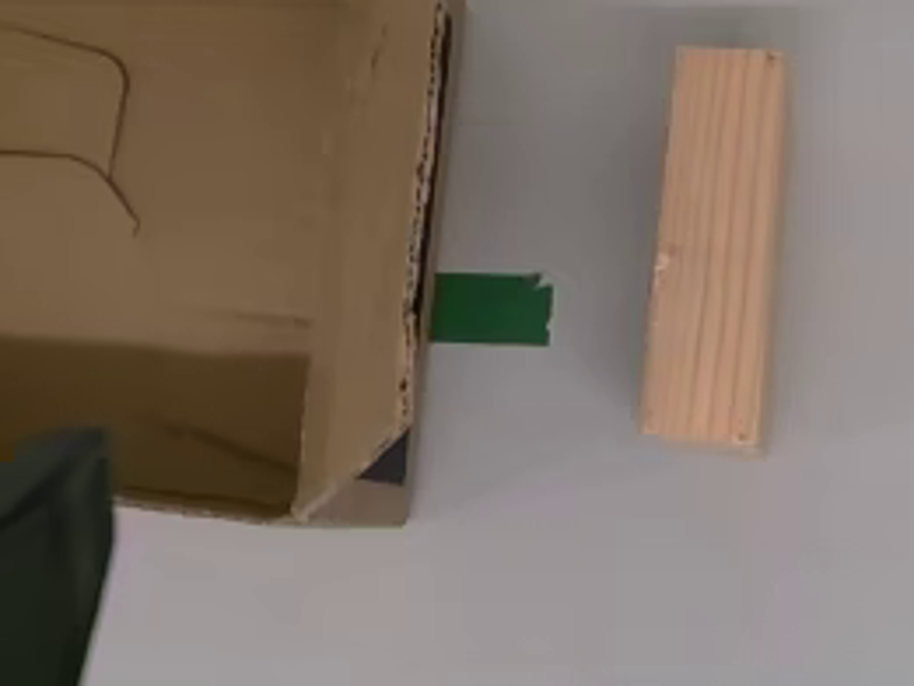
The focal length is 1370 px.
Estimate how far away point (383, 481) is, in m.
0.463
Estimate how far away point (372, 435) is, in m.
0.333
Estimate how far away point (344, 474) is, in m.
0.343
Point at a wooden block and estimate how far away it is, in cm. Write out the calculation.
Location: (730, 96)
Edges: (701, 444), (730, 49)
Span in pixels = √((730 − 701)² + (444 − 49)²) = 396 px
True span ≈ 12.4 cm
Distance from the camera = focal length × true span / span in pixels = 1370 × 12.4 / 396 = 42.9 cm
